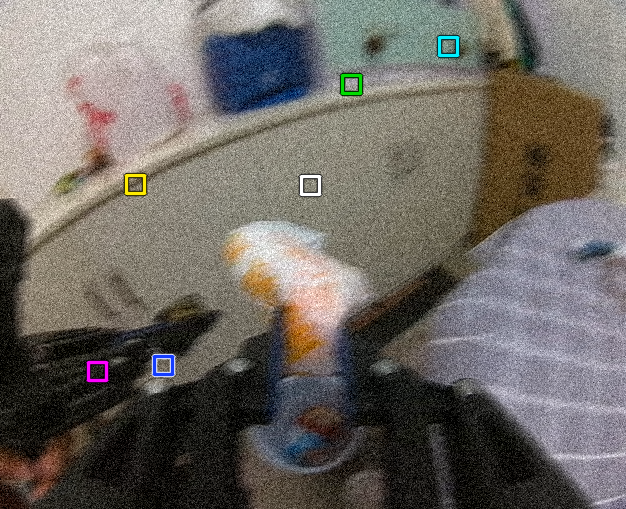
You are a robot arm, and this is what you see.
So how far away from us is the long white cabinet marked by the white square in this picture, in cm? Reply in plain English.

56.0 cm, roughly.

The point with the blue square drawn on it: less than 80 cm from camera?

Yep

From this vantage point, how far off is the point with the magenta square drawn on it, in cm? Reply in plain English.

Around 8.1 cm.

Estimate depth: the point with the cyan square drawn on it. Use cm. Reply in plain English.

Approximately 63.0 cm.

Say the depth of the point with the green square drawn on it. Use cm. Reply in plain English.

It's 58.9 cm away.

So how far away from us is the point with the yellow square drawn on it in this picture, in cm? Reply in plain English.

The depth is 37.1 cm.

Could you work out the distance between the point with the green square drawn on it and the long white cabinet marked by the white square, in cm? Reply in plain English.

Just about 30.9 cm.

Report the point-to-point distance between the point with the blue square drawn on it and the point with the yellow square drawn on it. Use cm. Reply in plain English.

Straight line: 47.8 cm.

